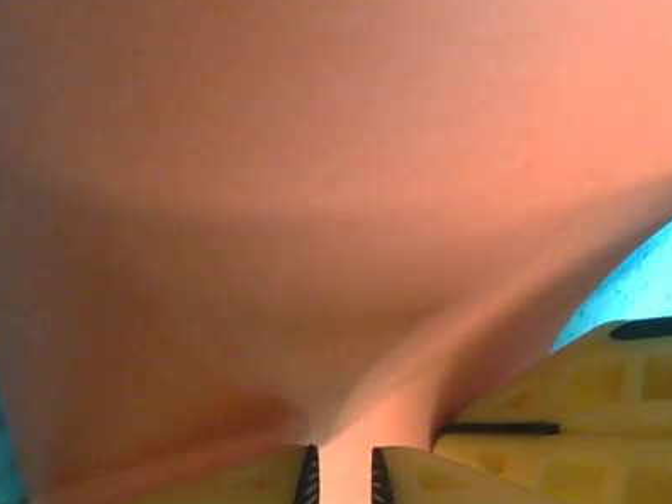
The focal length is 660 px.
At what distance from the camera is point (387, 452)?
87 mm

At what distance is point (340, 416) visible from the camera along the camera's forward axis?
0.101 metres

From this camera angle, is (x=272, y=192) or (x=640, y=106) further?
(x=640, y=106)

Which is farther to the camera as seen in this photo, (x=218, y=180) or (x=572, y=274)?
(x=572, y=274)

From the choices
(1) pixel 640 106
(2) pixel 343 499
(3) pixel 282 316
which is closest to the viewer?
(3) pixel 282 316

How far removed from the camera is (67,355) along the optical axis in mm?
69

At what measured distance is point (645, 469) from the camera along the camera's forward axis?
9.6cm

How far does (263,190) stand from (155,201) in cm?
1.3

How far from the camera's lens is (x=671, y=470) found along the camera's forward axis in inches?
3.71

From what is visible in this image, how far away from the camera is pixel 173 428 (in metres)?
0.081

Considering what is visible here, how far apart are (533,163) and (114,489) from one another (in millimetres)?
82

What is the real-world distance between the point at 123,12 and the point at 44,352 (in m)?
0.035

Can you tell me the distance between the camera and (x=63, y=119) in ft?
0.198

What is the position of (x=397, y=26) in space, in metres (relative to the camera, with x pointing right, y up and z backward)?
(0.008, 0.028, -0.081)

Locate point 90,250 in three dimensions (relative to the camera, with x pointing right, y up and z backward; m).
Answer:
(-0.025, 0.000, -0.066)

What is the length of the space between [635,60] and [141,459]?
0.113 meters

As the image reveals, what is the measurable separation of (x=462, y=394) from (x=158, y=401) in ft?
0.213

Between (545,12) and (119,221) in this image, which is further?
(545,12)

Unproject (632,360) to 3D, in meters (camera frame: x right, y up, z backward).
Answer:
(0.052, -0.019, -0.115)

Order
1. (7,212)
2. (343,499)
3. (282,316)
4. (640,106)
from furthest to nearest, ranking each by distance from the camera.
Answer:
1. (640,106)
2. (343,499)
3. (282,316)
4. (7,212)

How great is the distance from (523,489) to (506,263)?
0.169 ft

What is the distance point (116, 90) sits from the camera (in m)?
0.062

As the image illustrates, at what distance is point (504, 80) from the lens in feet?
0.326
